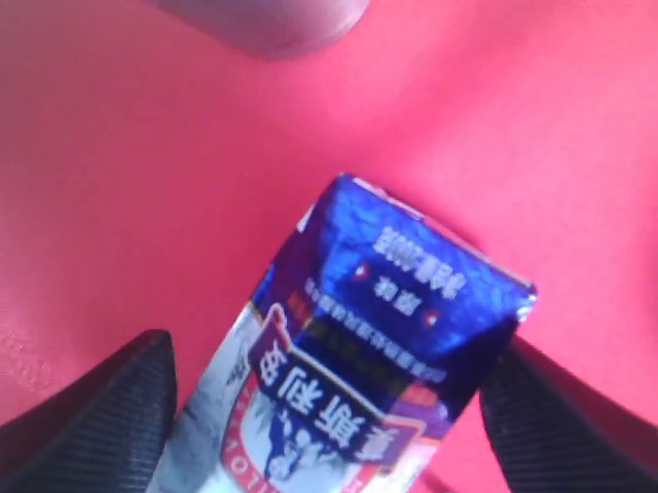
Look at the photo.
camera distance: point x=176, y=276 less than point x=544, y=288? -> Nope.
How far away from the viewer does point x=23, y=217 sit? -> Approx. 0.166m.
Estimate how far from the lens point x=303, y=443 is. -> Approx. 0.102m.
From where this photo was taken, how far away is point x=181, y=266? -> Approx. 0.155m.
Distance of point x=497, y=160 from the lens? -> Approx. 0.136m.
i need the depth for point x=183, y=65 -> Approx. 0.153m.
